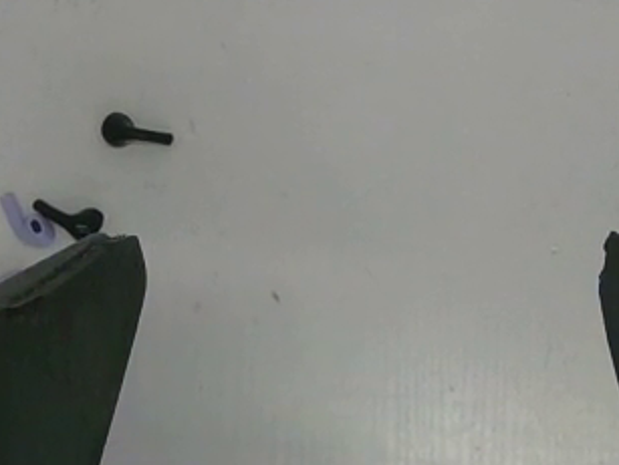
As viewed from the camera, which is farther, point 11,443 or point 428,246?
point 428,246

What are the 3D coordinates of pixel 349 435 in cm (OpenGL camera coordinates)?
(1.8, -8.9, -35.6)

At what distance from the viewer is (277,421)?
356 mm

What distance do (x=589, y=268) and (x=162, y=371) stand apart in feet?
0.673

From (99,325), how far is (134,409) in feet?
0.758

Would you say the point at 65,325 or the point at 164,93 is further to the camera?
the point at 164,93

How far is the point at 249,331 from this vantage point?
363mm

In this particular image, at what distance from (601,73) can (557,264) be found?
0.351 ft

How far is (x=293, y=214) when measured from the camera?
0.375 metres

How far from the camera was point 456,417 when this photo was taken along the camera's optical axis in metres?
0.360

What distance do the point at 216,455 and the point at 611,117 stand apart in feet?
0.828

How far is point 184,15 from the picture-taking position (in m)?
0.392

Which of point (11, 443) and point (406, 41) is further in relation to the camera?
point (406, 41)

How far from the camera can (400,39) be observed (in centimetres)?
39.6

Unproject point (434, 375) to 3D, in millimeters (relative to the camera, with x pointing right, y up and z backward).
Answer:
(57, -64, -364)

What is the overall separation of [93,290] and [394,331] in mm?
250

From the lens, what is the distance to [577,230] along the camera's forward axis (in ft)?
1.251

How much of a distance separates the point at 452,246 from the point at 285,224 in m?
0.080

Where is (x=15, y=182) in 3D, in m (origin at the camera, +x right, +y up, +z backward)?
(-0.134, 0.024, -0.370)

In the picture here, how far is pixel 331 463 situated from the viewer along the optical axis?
353 mm

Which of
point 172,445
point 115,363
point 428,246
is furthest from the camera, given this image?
point 428,246

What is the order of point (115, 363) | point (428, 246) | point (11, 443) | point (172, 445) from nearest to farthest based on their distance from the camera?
point (11, 443)
point (115, 363)
point (172, 445)
point (428, 246)

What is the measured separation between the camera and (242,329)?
0.363 metres
